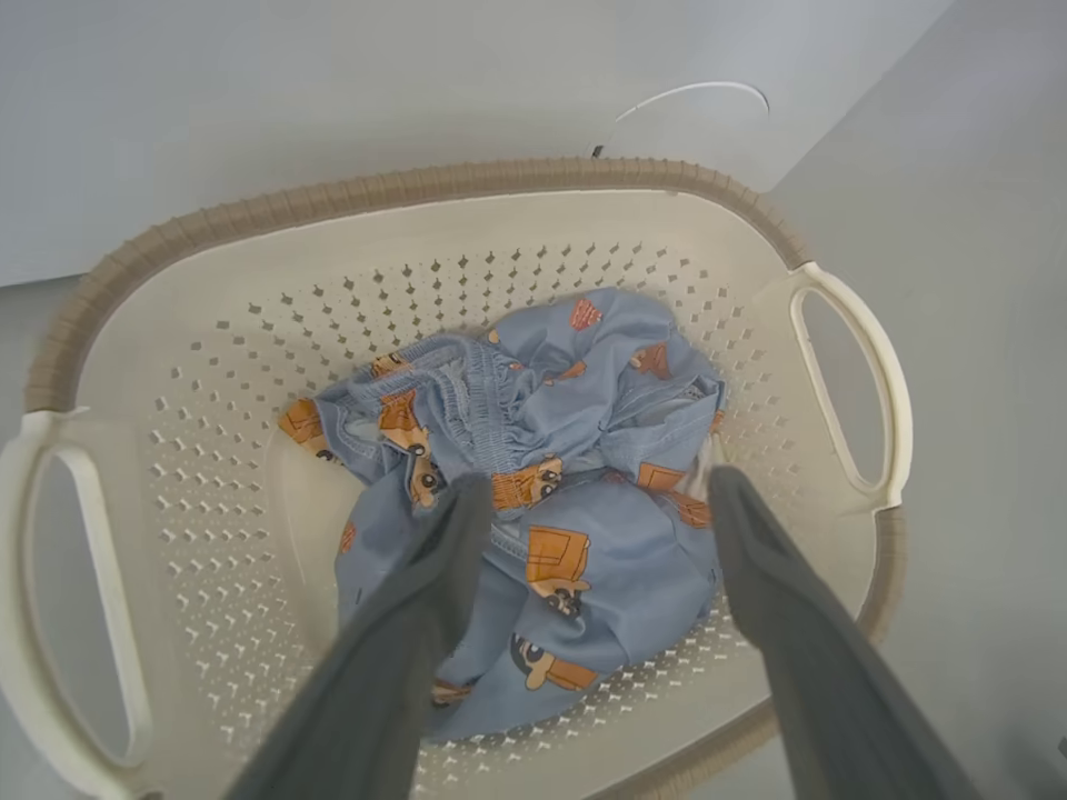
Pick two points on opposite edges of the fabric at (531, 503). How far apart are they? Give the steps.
Physical size ≈ 17.0 cm
Edges: (480, 337), (587, 687)
Size in pixels = √((587 - 480)² + (687 - 337)²) = 366 px
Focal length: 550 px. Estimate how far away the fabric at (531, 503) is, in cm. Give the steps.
Depth = focal length · physical size / size in pixels = 550 · 17.0 / 366 = 25.5 cm
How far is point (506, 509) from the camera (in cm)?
25.7
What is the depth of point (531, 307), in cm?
29.0
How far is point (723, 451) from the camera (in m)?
0.31
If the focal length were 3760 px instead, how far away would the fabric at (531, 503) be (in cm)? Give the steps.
Depth = focal length · physical size / size in pixels = 3760 · 17.0 / 366 = 174.6 cm
